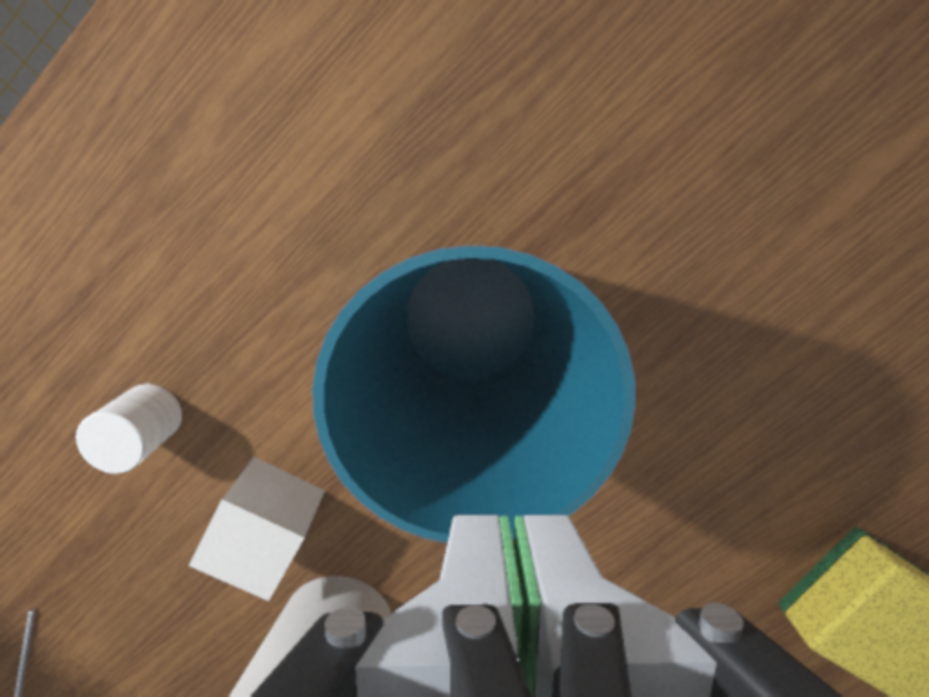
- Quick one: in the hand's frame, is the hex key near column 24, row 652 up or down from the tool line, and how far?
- down 185 mm
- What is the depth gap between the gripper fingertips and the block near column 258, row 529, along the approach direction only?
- approximately 128 mm
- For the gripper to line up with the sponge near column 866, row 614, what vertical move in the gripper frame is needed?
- down 135 mm
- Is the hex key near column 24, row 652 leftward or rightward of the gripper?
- left
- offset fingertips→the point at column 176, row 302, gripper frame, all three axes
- left 129 mm, then up 5 mm, then forward 167 mm
